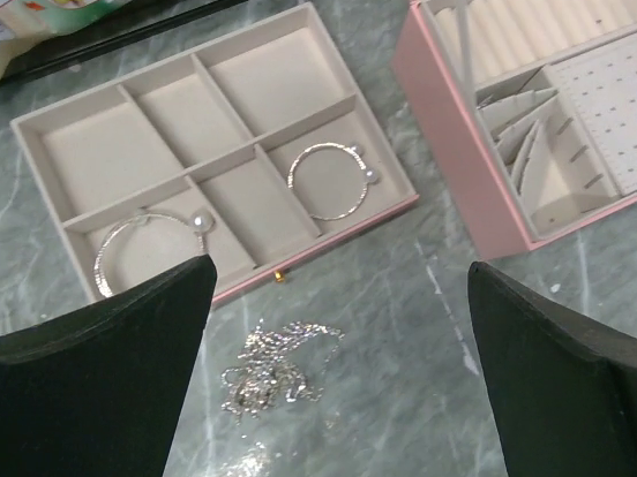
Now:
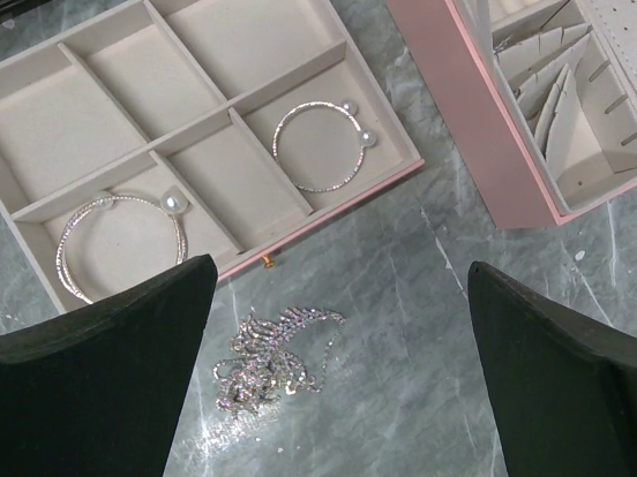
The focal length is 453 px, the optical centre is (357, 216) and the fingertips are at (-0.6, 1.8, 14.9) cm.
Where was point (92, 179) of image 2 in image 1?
[132, 197]
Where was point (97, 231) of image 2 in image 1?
[131, 243]
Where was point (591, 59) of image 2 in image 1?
[558, 116]
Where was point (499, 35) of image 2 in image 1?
[482, 94]
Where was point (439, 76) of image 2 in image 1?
[432, 126]
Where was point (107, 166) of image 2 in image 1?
[146, 188]
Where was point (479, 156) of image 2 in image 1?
[465, 193]
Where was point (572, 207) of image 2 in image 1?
[542, 235]
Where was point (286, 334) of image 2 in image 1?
[290, 345]
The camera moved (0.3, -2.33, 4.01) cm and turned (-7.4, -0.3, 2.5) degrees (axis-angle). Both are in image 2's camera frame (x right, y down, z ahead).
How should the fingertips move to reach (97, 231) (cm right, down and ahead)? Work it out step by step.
In image 1: (131, 243)
Lens distortion: small
Without the rotation = (131, 243) rotated by (7.4, 0.3, -2.5) degrees = (134, 194)
Shift in x = 134 − 97 = 37 px
Pixels from centre = 134 − 357 = -223 px
Depth = (focal length × move right − pixels from centre × move ahead) ÷ shift = (453 × 0.3 − (-223) × 4.01) ÷ 37 = (135.9 − (-894.23)) ÷ 37 = 1030.13 ÷ 37 = 27.8 cm
Right of the camera = (x − centre x) × depth ÷ focal length = (97 − 357) × 27.8 ÷ 453 = -16.0 cm
Down from the camera = (y − centre y) × depth ÷ focal length = (231 − 216) × 27.8 ÷ 453 = 0.9 cm
From the fingertips = (right, down, depth) − fingertips = (-16.0, 0.9, 27.8) − (-0.6, 1.8, 14.9) = (-15.4, -0.9, 12.9) cm
Between the fingers? no
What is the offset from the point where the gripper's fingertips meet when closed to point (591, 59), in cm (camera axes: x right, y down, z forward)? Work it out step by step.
In image 1: (558, 116)
Lens distortion: small
Without the rotation = (558, 116) rotated by (7.4, 0.3, -2.5) degrees = (563, 43)
Shift in x = 563 − 591 = -28 px
Pixels from centre = 563 − 357 = 206 px
Depth = (focal length × move right − pixels from centre × move ahead) ÷ shift = (453 × 0.3 − 206 × 4.01) ÷ (-28) = (135.9 − 826.06) ÷ (-28) = -690.16 ÷ (-28) = 24.6 cm
Right of the camera ≈ 12.9 cm
Down from the camera ≈ -8.6 cm
From the fingertips = (right, down, depth) − fingertips = (12.9, -8.6, 24.6) − (-0.6, 1.8, 14.9) = (13.5, -10.4, 9.7) cm
Between the fingers? no
